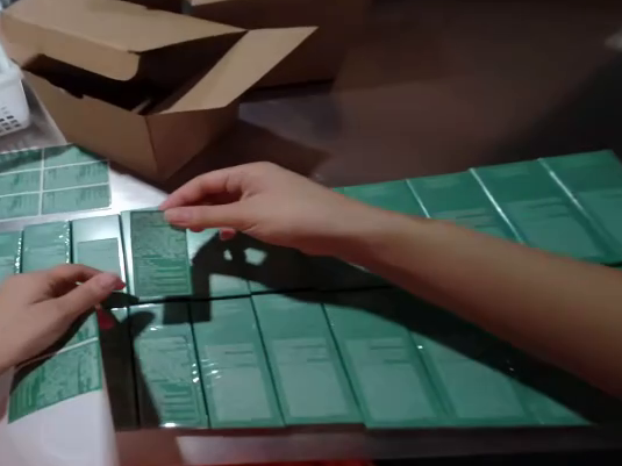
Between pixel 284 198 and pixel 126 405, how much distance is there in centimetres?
23.0

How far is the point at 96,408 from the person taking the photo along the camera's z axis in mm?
158

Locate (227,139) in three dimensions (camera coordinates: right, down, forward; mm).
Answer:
(-88, -142, 436)

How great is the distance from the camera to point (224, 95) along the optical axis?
0.879 ft

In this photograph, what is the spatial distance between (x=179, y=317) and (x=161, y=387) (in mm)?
72

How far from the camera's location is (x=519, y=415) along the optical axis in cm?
31.7

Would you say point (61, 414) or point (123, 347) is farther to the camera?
point (123, 347)

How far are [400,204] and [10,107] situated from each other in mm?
422

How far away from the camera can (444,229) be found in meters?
0.248

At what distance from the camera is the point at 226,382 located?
0.272 meters

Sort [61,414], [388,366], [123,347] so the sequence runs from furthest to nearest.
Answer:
[388,366], [123,347], [61,414]

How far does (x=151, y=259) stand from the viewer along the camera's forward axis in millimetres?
242

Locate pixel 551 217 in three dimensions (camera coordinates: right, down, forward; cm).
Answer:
(16.5, -1.3, 40.4)

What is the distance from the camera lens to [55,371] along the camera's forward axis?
178 mm

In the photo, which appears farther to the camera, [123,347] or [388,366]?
[388,366]

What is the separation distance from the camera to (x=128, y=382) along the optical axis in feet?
0.828

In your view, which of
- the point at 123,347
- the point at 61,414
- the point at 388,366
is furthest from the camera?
the point at 388,366

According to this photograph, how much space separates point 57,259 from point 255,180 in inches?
7.92

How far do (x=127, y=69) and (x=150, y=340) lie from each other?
0.874 ft

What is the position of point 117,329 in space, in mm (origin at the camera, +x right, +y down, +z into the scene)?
(-146, 107, 270)

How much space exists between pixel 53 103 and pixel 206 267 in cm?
29.3

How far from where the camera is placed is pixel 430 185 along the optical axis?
0.398 meters
